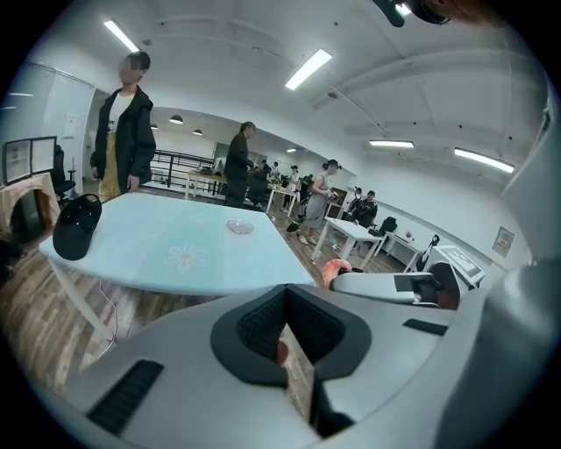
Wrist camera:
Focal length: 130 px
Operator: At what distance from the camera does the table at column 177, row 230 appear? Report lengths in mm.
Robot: 540 millimeters
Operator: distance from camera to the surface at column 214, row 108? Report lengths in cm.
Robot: 235.5 centimeters
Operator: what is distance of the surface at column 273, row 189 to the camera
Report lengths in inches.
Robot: 133.8 inches
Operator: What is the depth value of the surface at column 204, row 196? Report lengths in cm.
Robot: 309.2 centimeters
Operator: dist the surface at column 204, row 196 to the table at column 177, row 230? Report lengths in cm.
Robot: 303.3 centimeters
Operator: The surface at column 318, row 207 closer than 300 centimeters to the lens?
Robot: yes
